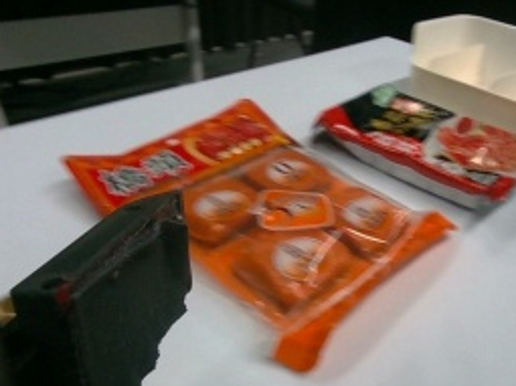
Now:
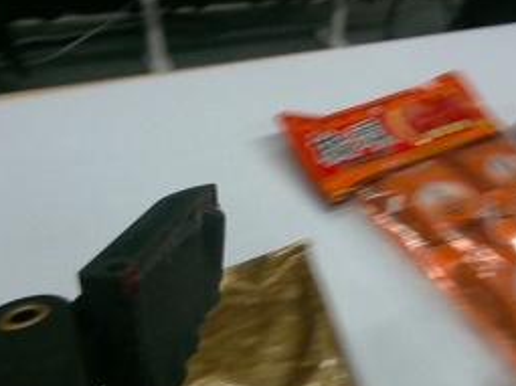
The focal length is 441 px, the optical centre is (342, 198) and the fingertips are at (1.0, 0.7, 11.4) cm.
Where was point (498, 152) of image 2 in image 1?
[283, 159]
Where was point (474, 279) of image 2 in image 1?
[246, 265]
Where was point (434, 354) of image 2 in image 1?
[207, 336]
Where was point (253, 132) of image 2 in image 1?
[52, 178]
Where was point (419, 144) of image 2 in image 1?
[213, 164]
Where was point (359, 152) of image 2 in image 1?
[152, 180]
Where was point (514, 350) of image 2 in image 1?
[272, 313]
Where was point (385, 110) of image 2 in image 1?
[180, 140]
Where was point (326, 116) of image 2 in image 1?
[121, 154]
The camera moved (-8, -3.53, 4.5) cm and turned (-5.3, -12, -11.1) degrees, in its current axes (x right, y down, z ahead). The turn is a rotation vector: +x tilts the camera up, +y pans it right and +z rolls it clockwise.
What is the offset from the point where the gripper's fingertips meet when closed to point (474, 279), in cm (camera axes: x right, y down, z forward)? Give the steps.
In image 1: (246, 265)
Lens distortion: small
With the camera's turn undone = (246, 265) rotated by (5.3, 12, 11.1) degrees = (333, 212)
Shift in x = 333 - 474 = -141 px
Pixels from centre = 333 - 342 = -9 px
Depth = (focal length * move right - pixels from centre * move ahead) / shift = (441 * (-8) - (-9) * 4.5) / (-141) = (-3528 - (-40.5)) / (-141) = -3487.5 / (-141) = 24.7 cm
Right of the camera = (x - centre x) * depth / focal length = (474 - 342) * 24.7 / 441 = 7.4 cm
Down from the camera = (y - centre y) * depth / focal length = (279 - 198) * 24.7 / 441 = 4.5 cm
From the fingertips = (right, down, depth) - fingertips = (7.4, 4.5, 24.7) - (1.0, 0.7, 11.4) = (6.4, 3.8, 13.3) cm
Would the fingertips close on that exact spot? no
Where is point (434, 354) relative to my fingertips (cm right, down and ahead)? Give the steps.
In image 1: (207, 336)
Lens distortion: small
With the camera's turn undone = (207, 336) rotated by (5.3, 12, 11.1) degrees = (286, 270)
Shift in x = 286 - 434 = -148 px
Pixels from centre = 286 - 342 = -56 px
Depth = (focal length * move right - pixels from centre * move ahead) / shift = (441 * (-8) - (-56) * 4.5) / (-148) = (-3528 - (-252)) / (-148) = -3276 / (-148) = 22.1 cm
Right of the camera = (x - centre x) * depth / focal length = (434 - 342) * 22.1 / 441 = 4.6 cm
Down from the camera = (y - centre y) * depth / focal length = (354 - 198) * 22.1 / 441 = 7.8 cm
From the fingertips = (right, down, depth) - fingertips = (4.6, 7.8, 22.1) - (1.0, 0.7, 11.4) = (3.6, 7.1, 10.7) cm
Would the fingertips close on that exact spot? no
